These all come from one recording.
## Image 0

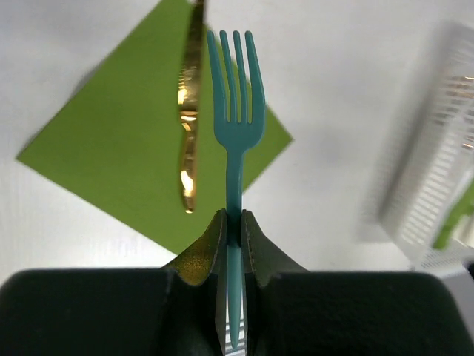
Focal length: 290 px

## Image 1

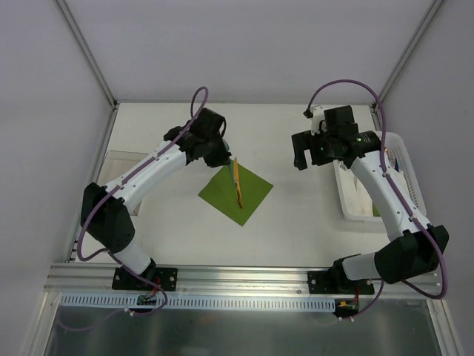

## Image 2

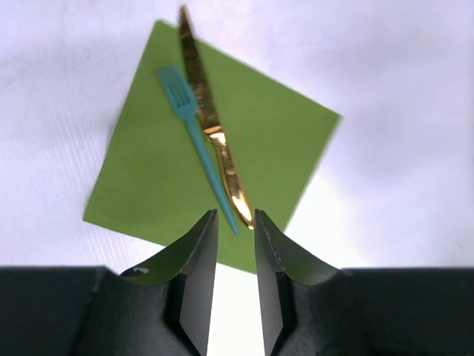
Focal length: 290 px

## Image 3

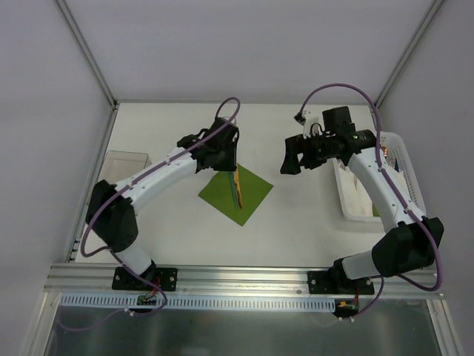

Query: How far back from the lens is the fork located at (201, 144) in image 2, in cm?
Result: 27.7 centimeters
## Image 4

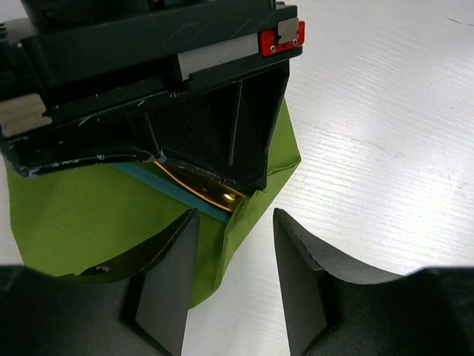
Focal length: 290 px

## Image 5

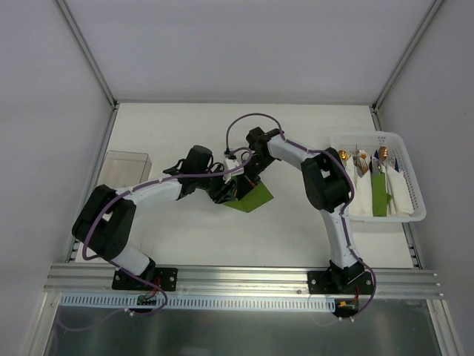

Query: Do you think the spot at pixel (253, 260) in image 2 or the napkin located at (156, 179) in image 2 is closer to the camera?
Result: the napkin located at (156, 179) in image 2
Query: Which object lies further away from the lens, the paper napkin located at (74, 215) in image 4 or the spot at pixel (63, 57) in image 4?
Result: the paper napkin located at (74, 215) in image 4
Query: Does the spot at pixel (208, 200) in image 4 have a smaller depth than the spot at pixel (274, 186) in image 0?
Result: yes
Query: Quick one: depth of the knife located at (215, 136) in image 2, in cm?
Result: 28.0 centimeters
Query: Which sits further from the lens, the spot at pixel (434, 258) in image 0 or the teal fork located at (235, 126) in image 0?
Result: the spot at pixel (434, 258) in image 0
